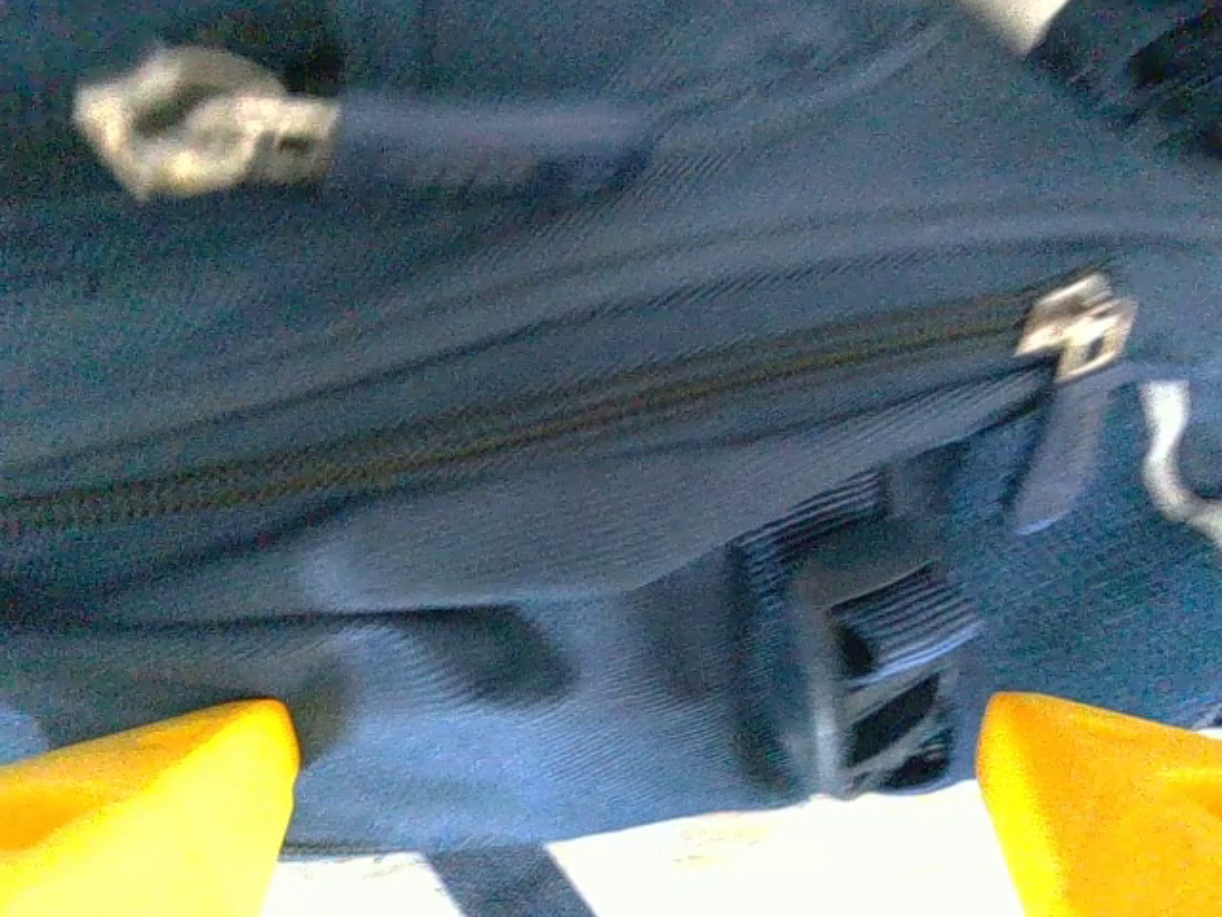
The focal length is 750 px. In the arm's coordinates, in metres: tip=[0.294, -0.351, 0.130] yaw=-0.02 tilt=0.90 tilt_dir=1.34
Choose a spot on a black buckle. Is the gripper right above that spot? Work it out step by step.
Black buckle: at (879, 669)
Where the gripper would land: (596, 751)
Offset right in the picture ≈ 0.035 m
Offset up in the picture ≈ 0.010 m
Picture right, in the arm's axes = (cos(yaw), sin(yaw)) = (cos(-0.02), sin(-0.02)) = (1.000, -0.020)
Picture up, in the arm's axes = (-sin(yaw), cos(yaw)) = (0.020, 1.000)
Move = offset right * picture right + offset up * picture up = 0.035 * (1.000, -0.020) + 0.010 * (0.020, 1.000) = (0.035, 0.009) m
Target = tip + move = (0.294, -0.351) + (0.035, 0.009) = (0.329, -0.342) m
Distance to move = sqrt(0.035^2 + 0.009^2) = 0.036 m
Lined up (within 0.02 m)? 0.036 >= 0.02, so no
